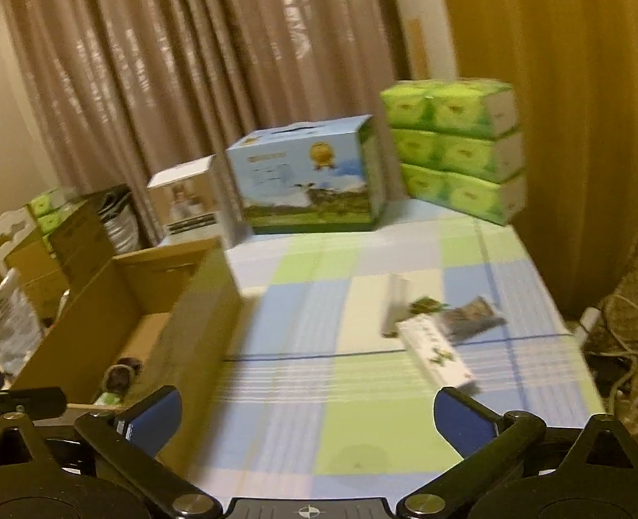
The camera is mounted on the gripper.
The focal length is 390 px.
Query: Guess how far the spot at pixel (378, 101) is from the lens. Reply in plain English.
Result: The z-distance from the camera to the spot at pixel (378, 101) is 152.7 cm.
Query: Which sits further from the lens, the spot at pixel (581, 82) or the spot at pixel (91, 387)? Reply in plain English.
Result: Of the spot at pixel (91, 387) and the spot at pixel (581, 82), the camera is farther from the spot at pixel (581, 82).
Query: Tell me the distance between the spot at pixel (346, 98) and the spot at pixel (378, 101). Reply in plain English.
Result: The estimated distance from the spot at pixel (378, 101) to the spot at pixel (346, 98) is 13.2 cm.
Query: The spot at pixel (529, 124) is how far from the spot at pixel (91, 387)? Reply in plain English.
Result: The 3D distance between the spot at pixel (91, 387) and the spot at pixel (529, 124) comes to 94.6 cm.
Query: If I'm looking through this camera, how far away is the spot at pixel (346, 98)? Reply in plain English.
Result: Relative to the camera, the spot at pixel (346, 98) sits at a depth of 153.5 cm.
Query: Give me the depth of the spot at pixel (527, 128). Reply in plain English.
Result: The distance between the lens and the spot at pixel (527, 128) is 72.3 cm.
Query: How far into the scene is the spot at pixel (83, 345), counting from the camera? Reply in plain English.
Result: The camera sees the spot at pixel (83, 345) at a depth of 51.1 cm.
